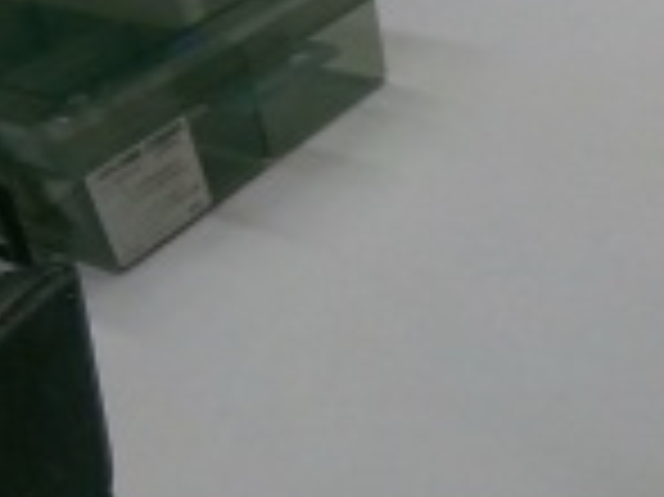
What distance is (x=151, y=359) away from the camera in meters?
0.248

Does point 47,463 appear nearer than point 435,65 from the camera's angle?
Yes

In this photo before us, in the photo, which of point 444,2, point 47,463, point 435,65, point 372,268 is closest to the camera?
point 47,463

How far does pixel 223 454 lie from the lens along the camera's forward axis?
0.216 m

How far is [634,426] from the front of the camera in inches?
7.65

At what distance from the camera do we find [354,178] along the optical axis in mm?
304

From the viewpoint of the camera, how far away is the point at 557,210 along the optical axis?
0.268m

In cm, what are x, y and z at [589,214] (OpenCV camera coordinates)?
(7.0, -0.9, 26.2)

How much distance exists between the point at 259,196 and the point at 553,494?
0.494 ft

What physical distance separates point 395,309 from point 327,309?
0.018 meters

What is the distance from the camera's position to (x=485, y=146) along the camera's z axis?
11.96 inches

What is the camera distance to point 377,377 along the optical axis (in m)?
0.225

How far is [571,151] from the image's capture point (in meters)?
0.292

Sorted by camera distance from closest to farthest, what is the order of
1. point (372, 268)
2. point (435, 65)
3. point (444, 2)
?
point (372, 268), point (435, 65), point (444, 2)

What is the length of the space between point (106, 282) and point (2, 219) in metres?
0.031

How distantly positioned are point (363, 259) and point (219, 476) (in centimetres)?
7.8

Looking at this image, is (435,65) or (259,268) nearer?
(259,268)

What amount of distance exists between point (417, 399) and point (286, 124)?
0.129 metres

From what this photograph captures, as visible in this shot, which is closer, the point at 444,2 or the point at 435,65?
the point at 435,65

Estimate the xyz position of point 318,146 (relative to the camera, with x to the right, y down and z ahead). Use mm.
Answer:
(-3, -32, 324)

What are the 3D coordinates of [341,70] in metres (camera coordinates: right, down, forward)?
(0.005, -0.058, 0.332)

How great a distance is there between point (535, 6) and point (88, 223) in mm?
201

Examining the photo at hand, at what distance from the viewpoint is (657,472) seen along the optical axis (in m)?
0.183
